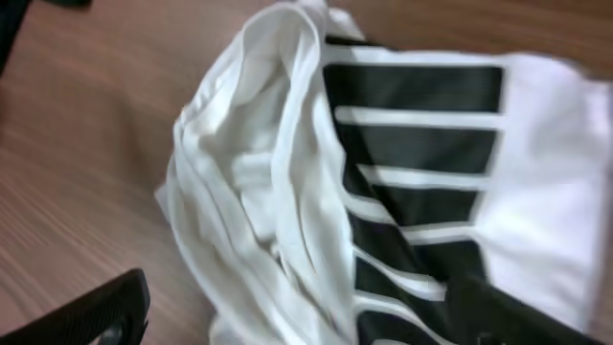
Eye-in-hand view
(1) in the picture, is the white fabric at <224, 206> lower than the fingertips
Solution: no
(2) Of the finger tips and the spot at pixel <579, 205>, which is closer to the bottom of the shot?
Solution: the finger tips
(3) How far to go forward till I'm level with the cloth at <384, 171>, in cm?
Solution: about 10.6 centimeters
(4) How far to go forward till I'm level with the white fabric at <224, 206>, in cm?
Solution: about 10.0 centimeters
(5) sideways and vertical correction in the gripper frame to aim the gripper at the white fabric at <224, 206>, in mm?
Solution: 51 millimeters left, 32 millimeters down
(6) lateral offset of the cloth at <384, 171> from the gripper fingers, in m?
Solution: 0.050 meters right
